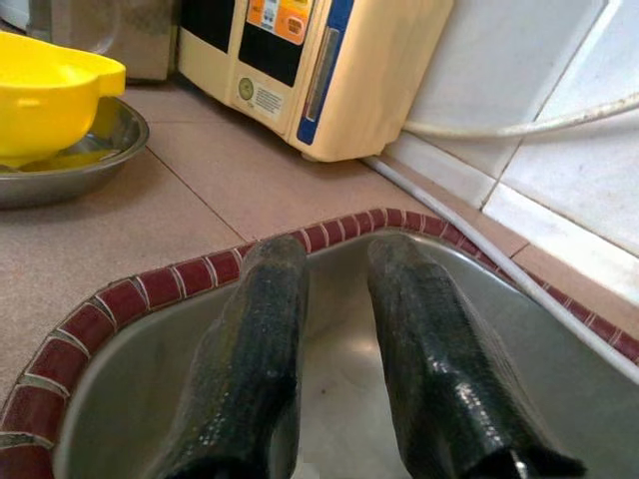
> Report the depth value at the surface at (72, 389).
The surface at (72, 389) sits about 15.2 centimetres away.
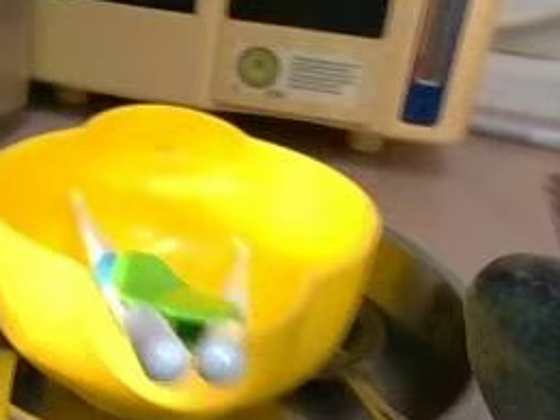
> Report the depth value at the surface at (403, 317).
The surface at (403, 317) sits about 27.0 centimetres away.
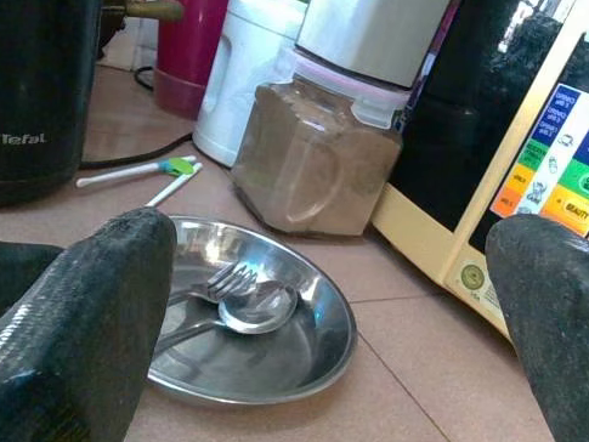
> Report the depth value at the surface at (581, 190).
The surface at (581, 190) sits about 31.3 centimetres away.
